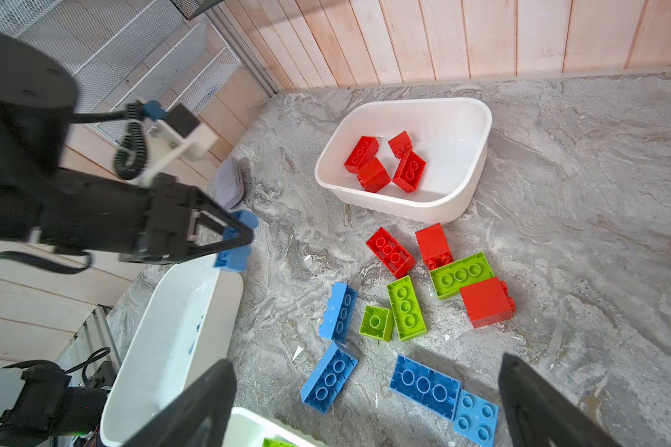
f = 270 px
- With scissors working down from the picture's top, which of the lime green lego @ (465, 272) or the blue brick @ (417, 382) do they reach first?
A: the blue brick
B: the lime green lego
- B
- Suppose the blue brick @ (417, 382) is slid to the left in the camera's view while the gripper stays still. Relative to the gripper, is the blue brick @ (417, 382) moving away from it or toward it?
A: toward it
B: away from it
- A
